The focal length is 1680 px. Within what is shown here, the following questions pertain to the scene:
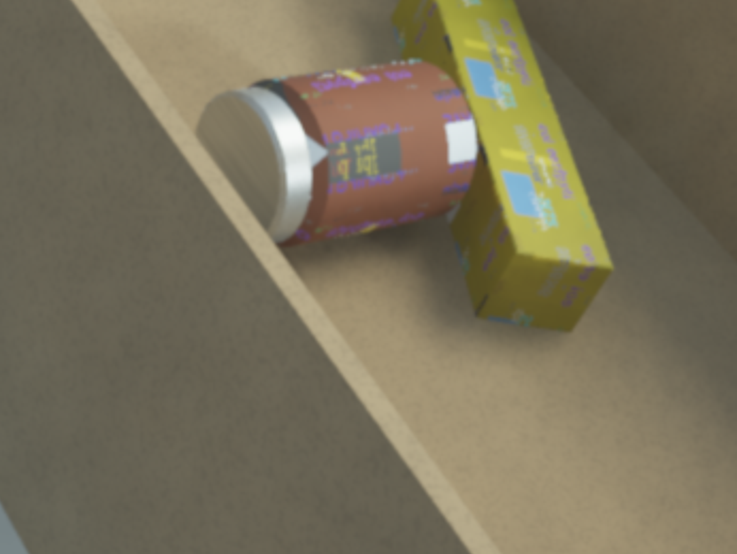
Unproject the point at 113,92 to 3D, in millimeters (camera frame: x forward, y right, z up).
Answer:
(445, -68, 49)

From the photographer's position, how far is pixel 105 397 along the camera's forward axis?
476 mm

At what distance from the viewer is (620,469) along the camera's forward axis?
2.164ft

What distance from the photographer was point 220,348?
427 mm

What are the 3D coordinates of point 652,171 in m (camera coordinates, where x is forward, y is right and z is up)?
(0.820, 0.138, 0.051)

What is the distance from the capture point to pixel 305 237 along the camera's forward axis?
25.62 inches

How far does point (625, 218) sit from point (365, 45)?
0.485 ft

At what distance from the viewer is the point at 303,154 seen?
2.063ft

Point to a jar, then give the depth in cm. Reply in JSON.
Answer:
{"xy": [344, 150], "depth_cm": 63.8}

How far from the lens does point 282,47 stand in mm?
776

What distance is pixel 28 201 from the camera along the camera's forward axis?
49.1cm

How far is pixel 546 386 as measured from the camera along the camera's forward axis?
67.8cm
